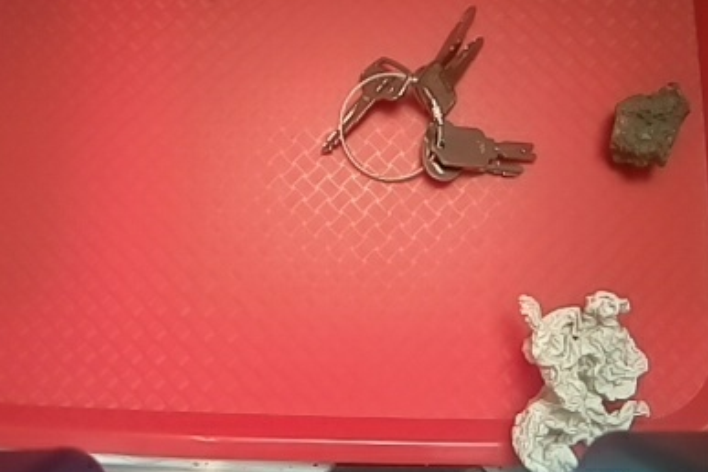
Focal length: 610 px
### Assuming x increases rightward, does the tray at pixel (132,300) have a larger x-coordinate than the image's centre pixel? Format: JSON
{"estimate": "no"}

### Is the right half of the image free of the part of the tray at pixel (132,300)? Format: JSON
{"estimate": "yes"}

